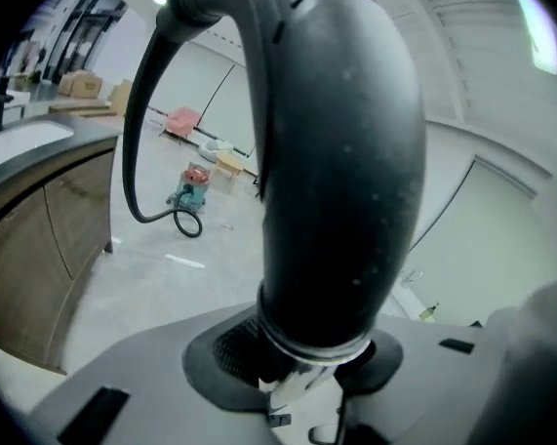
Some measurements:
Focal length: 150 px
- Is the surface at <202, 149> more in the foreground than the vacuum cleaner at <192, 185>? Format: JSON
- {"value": false}
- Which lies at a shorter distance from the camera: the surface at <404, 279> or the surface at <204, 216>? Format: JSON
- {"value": "surface at <404, 279>"}
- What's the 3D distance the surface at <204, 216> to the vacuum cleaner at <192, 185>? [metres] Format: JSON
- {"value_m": 0.38}
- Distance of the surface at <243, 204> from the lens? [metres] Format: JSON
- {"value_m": 2.48}
